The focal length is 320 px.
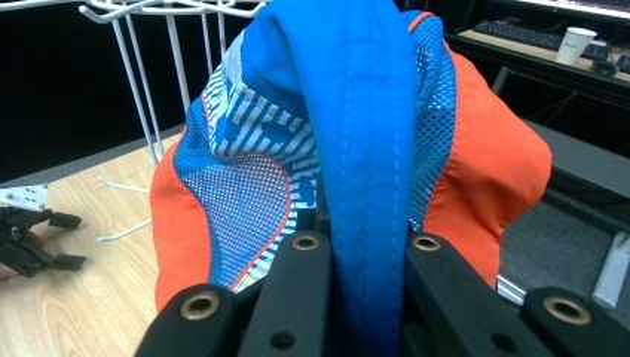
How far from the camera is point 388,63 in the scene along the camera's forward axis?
3.20 inches

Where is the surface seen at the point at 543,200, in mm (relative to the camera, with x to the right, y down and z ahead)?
(1167, 112, 1636)

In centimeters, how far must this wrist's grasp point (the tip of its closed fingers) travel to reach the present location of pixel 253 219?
3.9

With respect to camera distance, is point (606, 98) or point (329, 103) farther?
point (606, 98)

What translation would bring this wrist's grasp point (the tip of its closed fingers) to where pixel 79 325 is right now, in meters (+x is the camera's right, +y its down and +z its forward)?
(-0.328, 0.193, 0.323)

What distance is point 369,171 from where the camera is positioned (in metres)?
0.08

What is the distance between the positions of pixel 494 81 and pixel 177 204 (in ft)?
5.25

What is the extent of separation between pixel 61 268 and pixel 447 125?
0.57 meters

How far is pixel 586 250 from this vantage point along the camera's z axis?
4.584ft

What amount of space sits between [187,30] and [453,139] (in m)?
1.58

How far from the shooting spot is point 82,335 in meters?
0.42

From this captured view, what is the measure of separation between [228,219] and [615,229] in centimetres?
200.8

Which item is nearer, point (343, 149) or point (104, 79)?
point (343, 149)

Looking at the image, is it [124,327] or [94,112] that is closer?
[124,327]

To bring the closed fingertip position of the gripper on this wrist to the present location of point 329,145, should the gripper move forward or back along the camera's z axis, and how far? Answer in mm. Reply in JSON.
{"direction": "back", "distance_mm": 34}

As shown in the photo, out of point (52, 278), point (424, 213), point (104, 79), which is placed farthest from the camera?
point (104, 79)

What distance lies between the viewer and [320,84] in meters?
0.08

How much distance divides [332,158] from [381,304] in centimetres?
3.5

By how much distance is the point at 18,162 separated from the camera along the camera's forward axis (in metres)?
1.28

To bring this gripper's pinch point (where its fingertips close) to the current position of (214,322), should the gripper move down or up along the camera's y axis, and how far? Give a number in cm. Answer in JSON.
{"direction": "down", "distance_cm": 1.8}

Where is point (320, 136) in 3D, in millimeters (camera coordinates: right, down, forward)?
(1, -10, 80)

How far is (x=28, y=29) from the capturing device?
109.2cm

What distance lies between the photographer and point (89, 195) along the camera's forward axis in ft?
2.04

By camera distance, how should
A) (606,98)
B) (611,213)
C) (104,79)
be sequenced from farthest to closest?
(611,213)
(104,79)
(606,98)

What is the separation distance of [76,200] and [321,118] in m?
0.70

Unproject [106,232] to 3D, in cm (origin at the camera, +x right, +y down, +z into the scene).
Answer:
(-36.4, 9.5, 56.0)

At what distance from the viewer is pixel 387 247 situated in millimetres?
74
